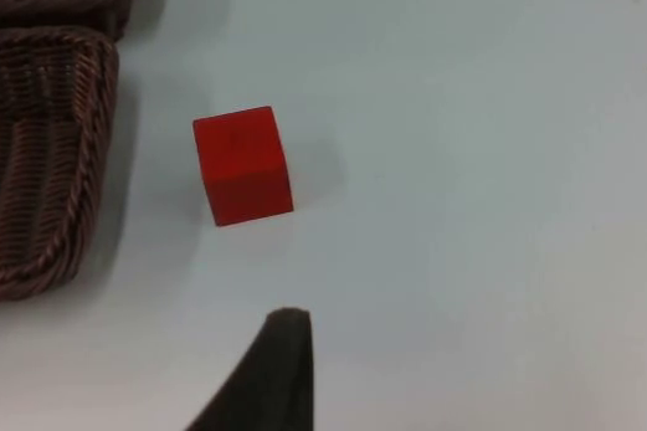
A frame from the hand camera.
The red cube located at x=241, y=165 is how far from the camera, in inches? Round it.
about 17 in
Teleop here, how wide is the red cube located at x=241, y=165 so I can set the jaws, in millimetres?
about 49 mm
